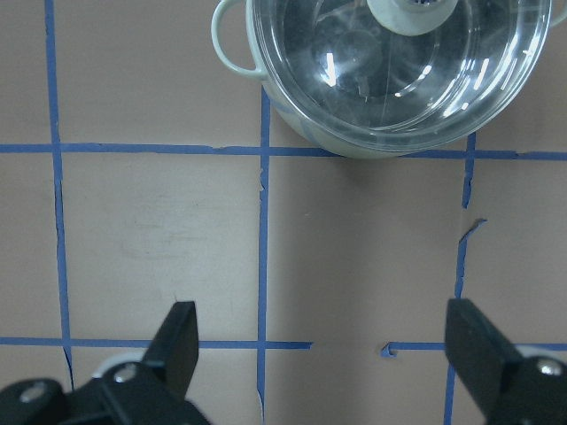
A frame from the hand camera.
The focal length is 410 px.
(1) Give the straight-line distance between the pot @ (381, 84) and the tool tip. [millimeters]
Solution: About 334 millimetres.
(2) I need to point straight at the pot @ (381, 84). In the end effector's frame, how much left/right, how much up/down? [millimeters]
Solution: Right: 76 millimetres / up: 111 millimetres.
